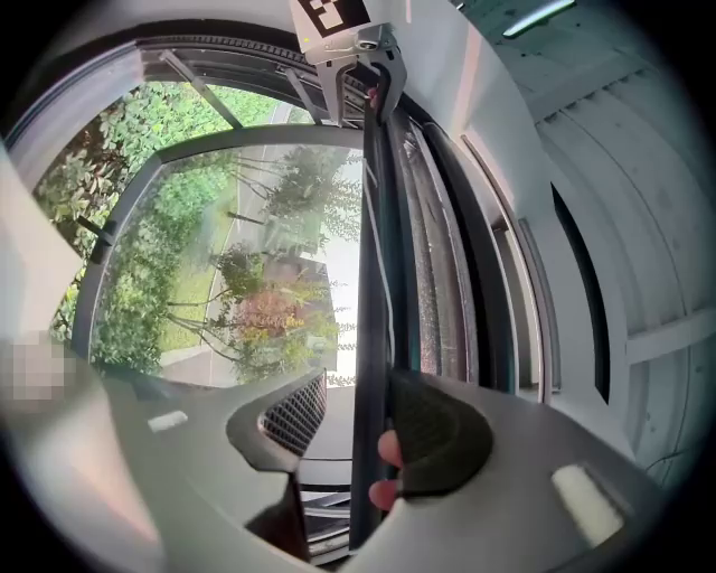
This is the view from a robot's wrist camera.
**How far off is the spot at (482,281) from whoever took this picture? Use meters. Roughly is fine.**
0.19

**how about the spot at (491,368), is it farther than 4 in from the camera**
Yes.

